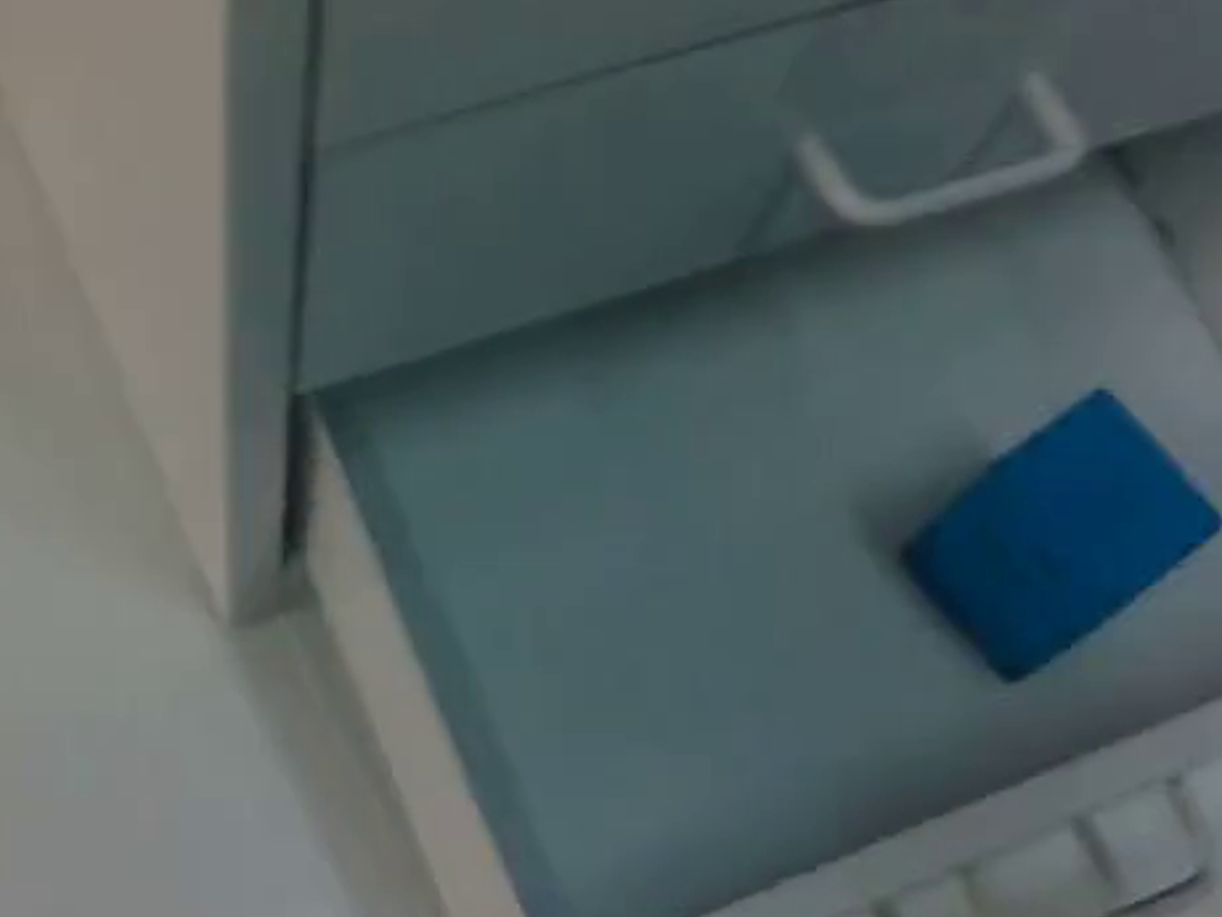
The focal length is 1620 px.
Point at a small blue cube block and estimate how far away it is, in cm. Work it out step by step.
Position in the image: (1085, 512)
Endpoints: (952, 621), (1165, 451)
Span in the image = sqrt((1165 - 952)**2 + (621 - 451)**2) = 273 px
Real span ~ 7.2 cm
Depth = focal length * real span / span in the image = 1620 * 7.2 / 273 = 42.7 cm
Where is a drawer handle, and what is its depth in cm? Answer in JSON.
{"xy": [860, 208], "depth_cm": 38.4}
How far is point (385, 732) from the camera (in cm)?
42.6
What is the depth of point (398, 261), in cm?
34.9
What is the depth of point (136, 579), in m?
0.47
